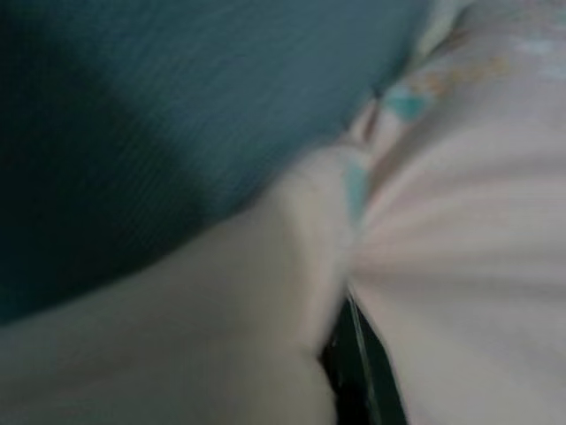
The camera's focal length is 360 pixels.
Measured from the camera, pixel (26, 206) is 8.5 centimeters away.
Measured in 3D, the distance from the pink fabric at (460, 230) to pixel (26, 206) is 11.5 centimeters.
From pixel (46, 14) to pixel (97, 61) it is 1.2 centimeters.
The distance between the lens and pixel (133, 104) is 8.9 centimeters.
Measured point to point, pixel (110, 43) and pixel (152, 370) are 8.0 centimeters apart.
Measured point to point, pixel (133, 104) and pixel (120, 102) are 0.3 centimeters apart.
The pink fabric at (460, 230) is farther from the camera than pixel (110, 43) by 2.1 centimeters.
